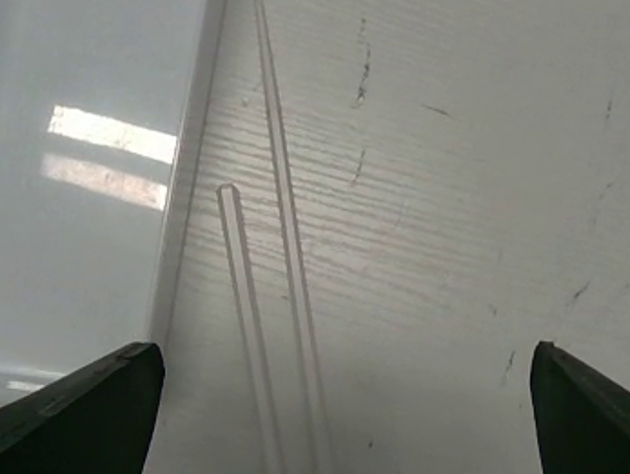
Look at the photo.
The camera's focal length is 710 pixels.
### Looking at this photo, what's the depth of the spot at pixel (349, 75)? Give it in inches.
11.6 in

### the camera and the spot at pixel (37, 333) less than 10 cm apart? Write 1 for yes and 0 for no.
0

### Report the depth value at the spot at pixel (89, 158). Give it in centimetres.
28.4 cm

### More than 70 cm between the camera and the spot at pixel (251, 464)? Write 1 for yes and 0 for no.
0

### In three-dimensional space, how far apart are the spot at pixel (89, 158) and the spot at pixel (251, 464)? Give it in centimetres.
13.5 cm

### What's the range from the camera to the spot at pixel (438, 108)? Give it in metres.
0.295 m

